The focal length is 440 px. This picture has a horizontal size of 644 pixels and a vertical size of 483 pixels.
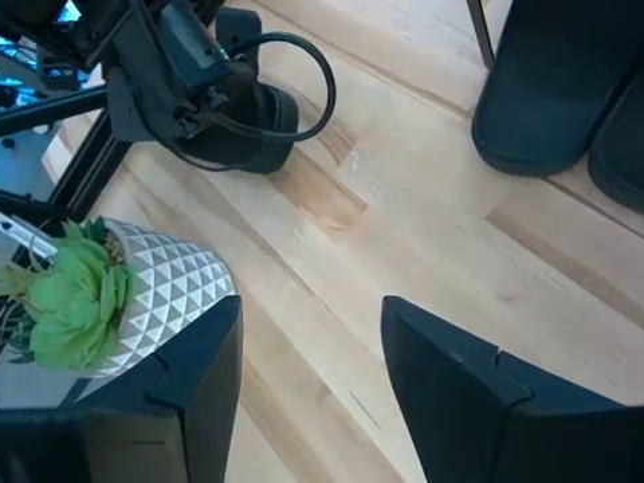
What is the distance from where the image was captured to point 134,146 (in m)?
0.553

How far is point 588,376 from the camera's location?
0.282m

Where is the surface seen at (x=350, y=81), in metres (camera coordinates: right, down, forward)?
(0.026, -0.149, 0.412)

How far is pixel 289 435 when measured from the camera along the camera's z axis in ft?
1.205

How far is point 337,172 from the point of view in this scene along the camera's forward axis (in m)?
0.398

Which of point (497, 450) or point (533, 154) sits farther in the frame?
point (533, 154)

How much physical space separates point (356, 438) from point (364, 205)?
185 mm

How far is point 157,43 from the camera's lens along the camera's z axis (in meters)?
0.237

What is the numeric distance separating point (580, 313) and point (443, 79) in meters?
0.203

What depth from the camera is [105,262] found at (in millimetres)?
313

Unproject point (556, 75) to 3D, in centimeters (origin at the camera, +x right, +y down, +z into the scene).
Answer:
(15.2, -10.8, 30.1)

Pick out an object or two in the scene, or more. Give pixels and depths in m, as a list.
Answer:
- white faceted pot [171,290]: 0.341 m

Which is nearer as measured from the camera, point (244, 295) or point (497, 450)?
point (497, 450)

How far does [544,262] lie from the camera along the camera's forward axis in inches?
12.07

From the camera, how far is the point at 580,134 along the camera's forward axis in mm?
287

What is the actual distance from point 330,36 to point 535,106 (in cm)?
21.7

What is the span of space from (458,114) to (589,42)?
0.092m
